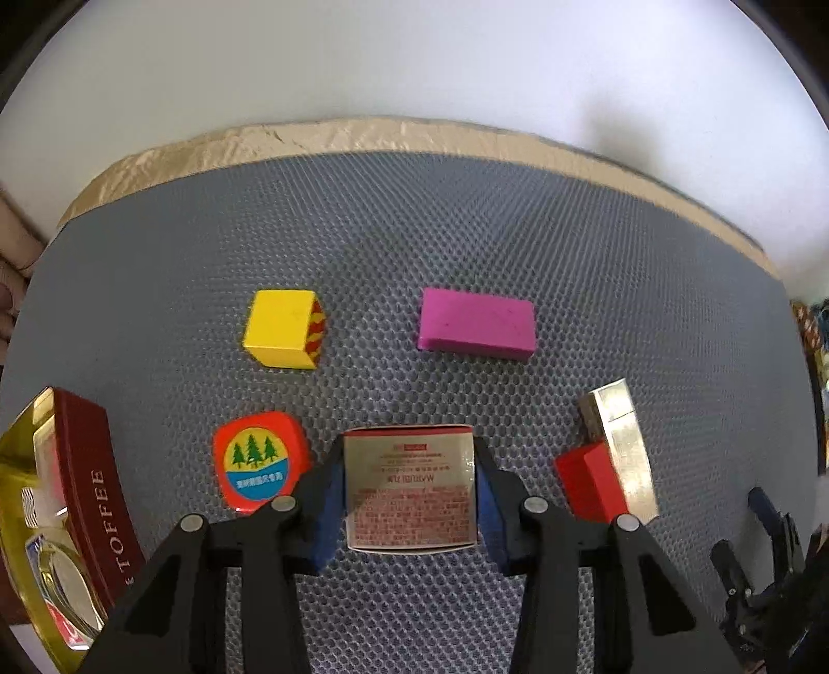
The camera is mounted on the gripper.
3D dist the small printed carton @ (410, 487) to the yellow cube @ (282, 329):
9 cm
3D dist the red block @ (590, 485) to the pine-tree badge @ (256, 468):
16 cm
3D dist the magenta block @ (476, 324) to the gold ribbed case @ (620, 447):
10 cm
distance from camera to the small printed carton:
10 cm
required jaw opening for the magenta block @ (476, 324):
3 cm
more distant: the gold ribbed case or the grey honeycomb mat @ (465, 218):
the grey honeycomb mat
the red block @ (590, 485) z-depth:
12 cm
